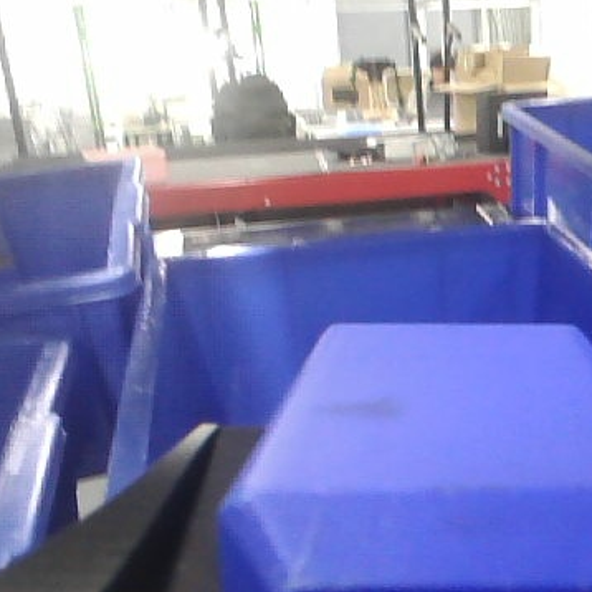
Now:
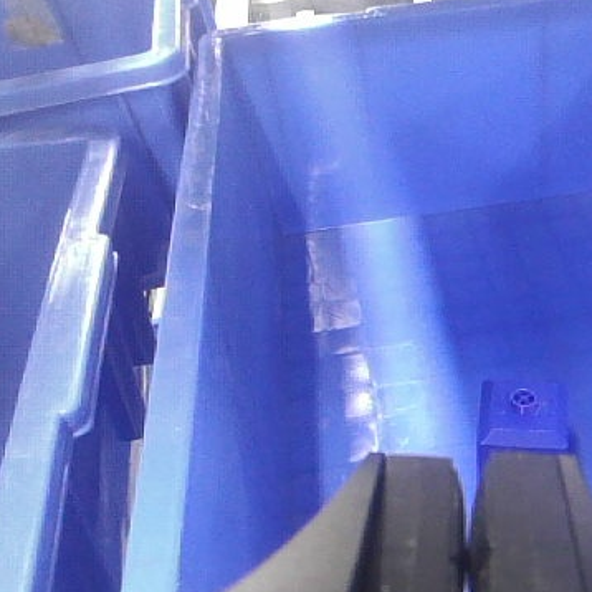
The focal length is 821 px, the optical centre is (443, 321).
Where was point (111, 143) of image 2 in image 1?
[64, 343]
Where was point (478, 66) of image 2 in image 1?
[388, 286]
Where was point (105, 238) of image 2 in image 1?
[56, 417]
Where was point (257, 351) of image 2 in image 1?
hidden
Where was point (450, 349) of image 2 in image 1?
hidden
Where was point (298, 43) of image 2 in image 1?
[233, 267]
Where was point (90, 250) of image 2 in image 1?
[43, 426]
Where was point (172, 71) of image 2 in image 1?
[124, 287]
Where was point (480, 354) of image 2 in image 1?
hidden
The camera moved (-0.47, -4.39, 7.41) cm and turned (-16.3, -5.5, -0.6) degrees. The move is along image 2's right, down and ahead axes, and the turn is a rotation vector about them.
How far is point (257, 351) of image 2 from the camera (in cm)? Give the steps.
Same point in image 1: hidden, so can't triangulate
Depth by eye ≈ 45.3 cm
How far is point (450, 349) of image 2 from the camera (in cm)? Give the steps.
Same point in image 1: hidden, so can't triangulate
Depth by eye ≈ 55.1 cm
